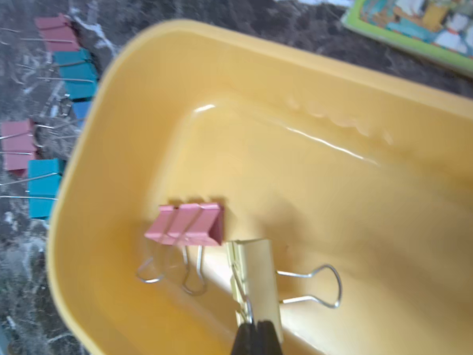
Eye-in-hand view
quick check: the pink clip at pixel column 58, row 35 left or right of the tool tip From what I can see, left.
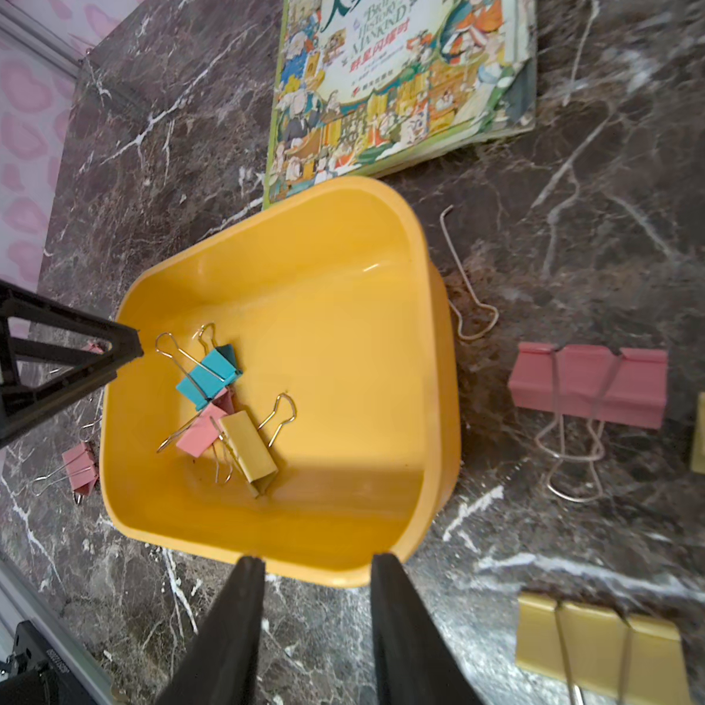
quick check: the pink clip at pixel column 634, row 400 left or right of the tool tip From what I can see, right.
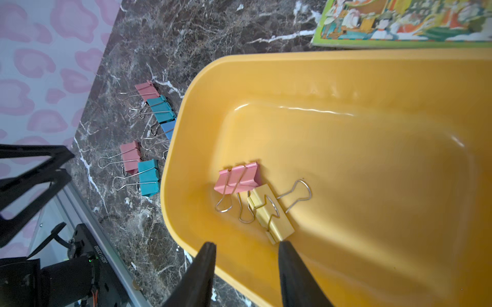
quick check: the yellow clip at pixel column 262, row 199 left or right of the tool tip From what I can see, right.
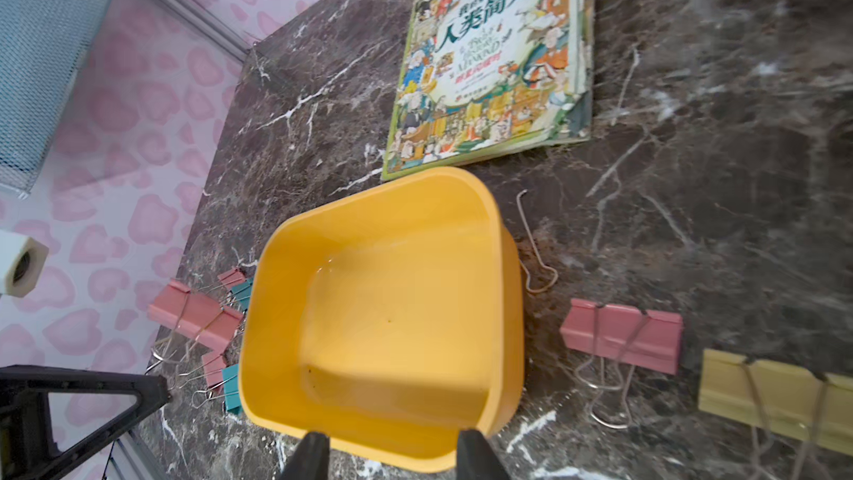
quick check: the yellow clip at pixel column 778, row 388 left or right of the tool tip From what I can see, right.
